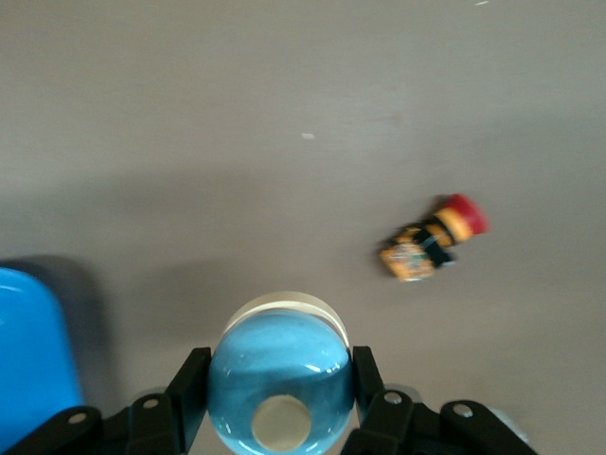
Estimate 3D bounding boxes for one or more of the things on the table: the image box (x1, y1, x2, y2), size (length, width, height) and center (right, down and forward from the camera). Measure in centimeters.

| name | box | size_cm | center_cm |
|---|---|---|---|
| orange toy figure | [381, 194, 489, 282] | [7.9, 3.7, 3.1] | [10.0, 0.9, 28.8] |

